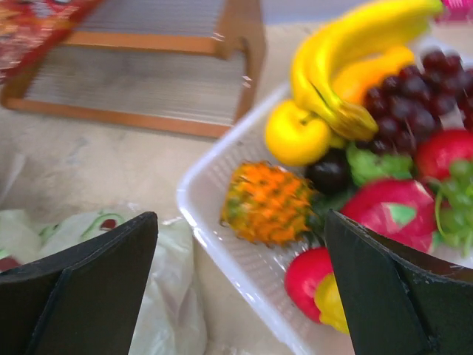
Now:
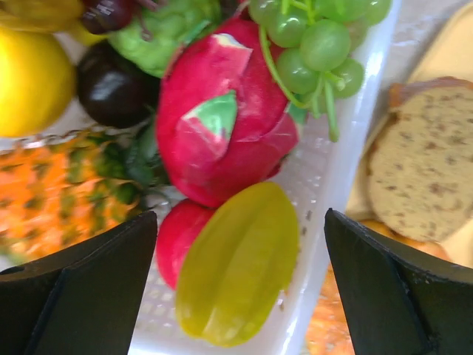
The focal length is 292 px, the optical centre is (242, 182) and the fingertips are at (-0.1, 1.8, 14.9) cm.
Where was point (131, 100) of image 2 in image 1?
[333, 181]
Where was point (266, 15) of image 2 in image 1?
[451, 192]
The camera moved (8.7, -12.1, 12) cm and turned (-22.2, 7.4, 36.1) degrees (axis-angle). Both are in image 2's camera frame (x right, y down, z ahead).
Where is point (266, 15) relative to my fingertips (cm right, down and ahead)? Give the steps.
In image 1: (451, 192)
Lens distortion: small
With the camera's turn undone = (451, 192) rotated by (22.2, -7.4, -36.1) degrees = (354, -41)
Disparity in x = 354 − 266 = 88 px
Pixels from centre = 354 − 242 = 112 px
Depth = (focal length × move right − pixels from centre × move ahead) / disparity = (292 × 8.7 − 112 × 12) / 88 = (2540.4 − 1344) / 88 = 1196.4 / 88 = 13.6 cm
Right of the camera = (x − centre x) × depth / focal length = (266 − 242) × 13.6 / 292 = 1.1 cm
Down from the camera = (y − centre y) × depth / focal length = (15 − 182) × 13.6 / 292 = -7.8 cm
Offset = (right, down, depth) − fingertips = (1.1, -7.8, 13.6) − (-0.1, 1.8, 14.9) = (1.2, -9.6, -1.3) cm
Between the fingers? no
